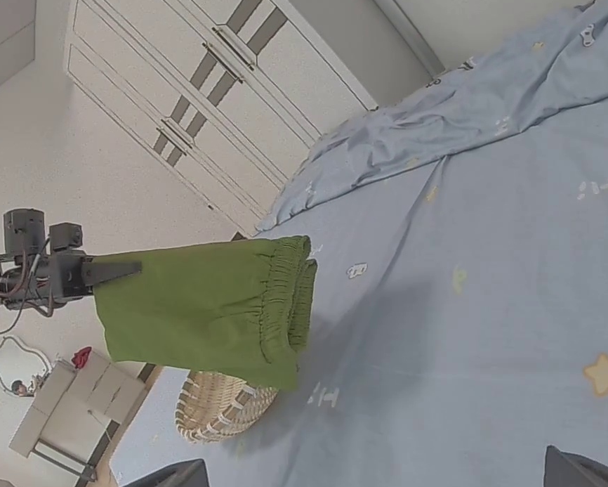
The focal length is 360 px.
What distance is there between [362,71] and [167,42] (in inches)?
37.87

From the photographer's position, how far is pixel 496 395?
27.6 centimetres

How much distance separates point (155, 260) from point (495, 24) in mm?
1620

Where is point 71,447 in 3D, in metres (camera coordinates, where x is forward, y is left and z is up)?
(2.717, 2.146, -1.726)

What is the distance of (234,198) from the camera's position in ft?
7.891

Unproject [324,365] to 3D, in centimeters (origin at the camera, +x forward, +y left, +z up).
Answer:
(50.7, -2.7, -17.4)

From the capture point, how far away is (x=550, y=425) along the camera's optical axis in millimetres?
220

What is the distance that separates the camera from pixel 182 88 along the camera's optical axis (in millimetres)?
1823

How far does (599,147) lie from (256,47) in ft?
4.486

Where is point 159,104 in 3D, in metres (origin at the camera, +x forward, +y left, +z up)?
(2.013, 0.834, 0.794)

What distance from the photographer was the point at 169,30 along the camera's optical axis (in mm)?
1556

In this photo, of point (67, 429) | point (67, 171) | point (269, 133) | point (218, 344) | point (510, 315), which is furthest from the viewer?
point (67, 171)

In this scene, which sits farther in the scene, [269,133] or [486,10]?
[269,133]

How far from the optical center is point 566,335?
26.2 cm

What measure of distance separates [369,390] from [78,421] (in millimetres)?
3466

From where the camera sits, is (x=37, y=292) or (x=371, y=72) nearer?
(x=37, y=292)

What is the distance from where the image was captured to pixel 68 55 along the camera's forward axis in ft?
6.689

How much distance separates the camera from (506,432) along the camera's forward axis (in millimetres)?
245

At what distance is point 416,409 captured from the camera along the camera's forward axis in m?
0.335

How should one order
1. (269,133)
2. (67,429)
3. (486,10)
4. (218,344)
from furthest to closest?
(67,429), (269,133), (486,10), (218,344)

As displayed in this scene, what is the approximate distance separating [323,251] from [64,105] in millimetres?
3671

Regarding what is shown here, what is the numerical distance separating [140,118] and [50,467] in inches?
118.47

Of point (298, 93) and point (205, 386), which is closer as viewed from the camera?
point (205, 386)
